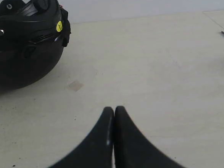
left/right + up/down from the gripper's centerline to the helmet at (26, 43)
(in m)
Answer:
left: 0.137 m and up: 0.006 m
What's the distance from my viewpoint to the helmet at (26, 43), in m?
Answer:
0.297 m
